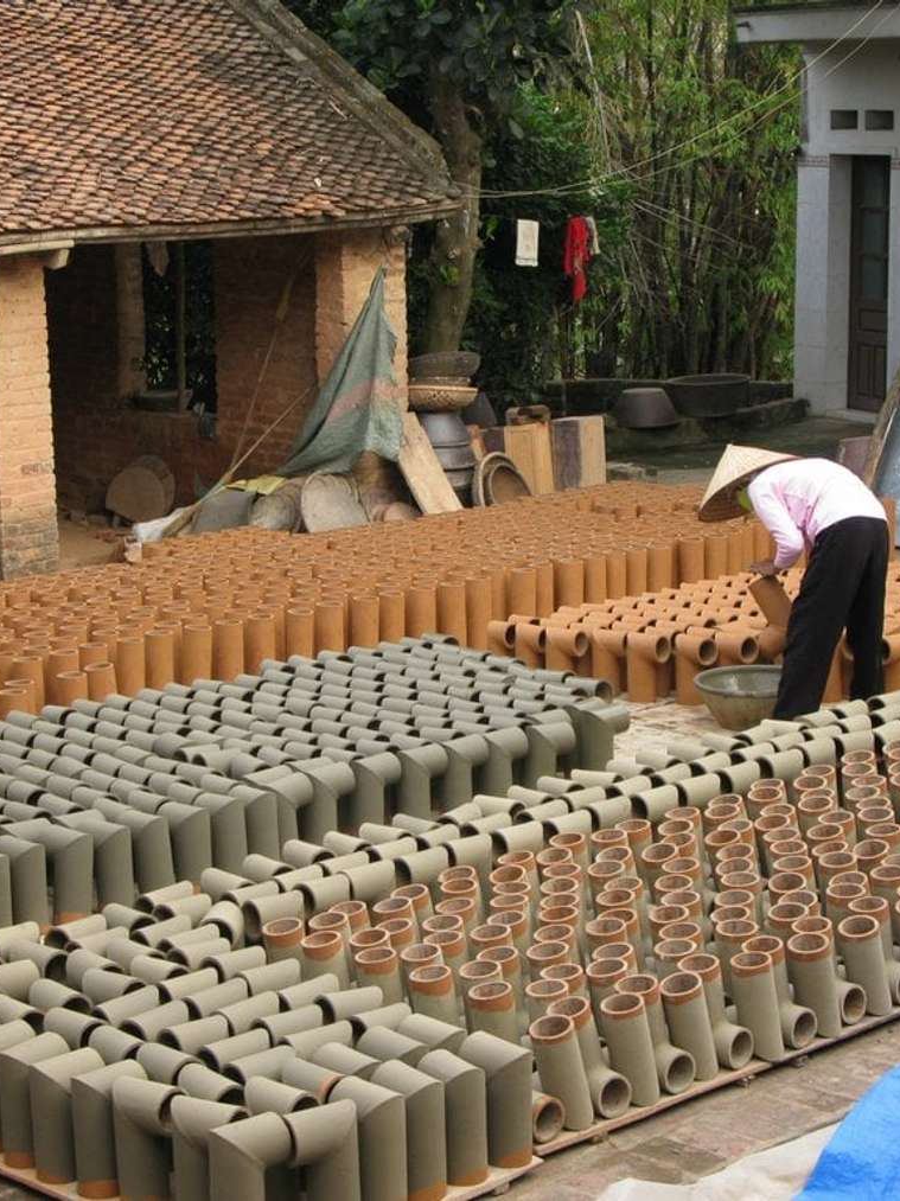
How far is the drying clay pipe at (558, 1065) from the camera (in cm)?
619.5
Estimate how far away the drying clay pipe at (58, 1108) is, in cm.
602.0
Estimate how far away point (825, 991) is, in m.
6.758
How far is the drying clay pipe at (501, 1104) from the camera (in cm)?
597.7
